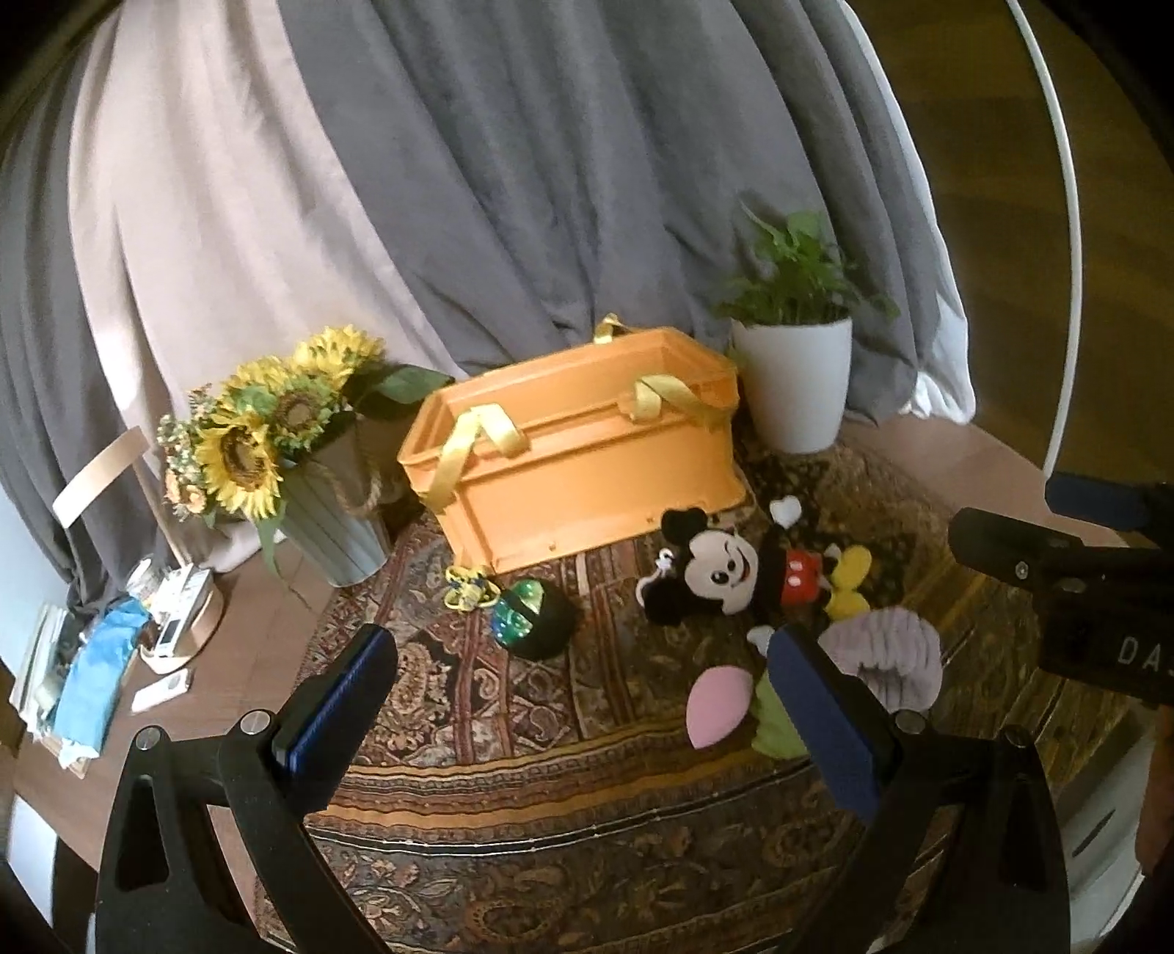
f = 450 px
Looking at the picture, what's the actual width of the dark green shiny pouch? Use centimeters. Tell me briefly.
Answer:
Close to 6.0 centimeters.
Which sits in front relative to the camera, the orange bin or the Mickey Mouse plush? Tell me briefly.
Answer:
The Mickey Mouse plush is closer to the camera.
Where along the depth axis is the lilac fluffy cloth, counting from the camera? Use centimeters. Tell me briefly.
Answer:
That's 20.2 centimeters.
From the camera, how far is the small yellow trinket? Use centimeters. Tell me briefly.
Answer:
37.9 centimeters or so.
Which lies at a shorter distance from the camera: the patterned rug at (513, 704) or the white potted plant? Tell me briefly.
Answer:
The patterned rug.
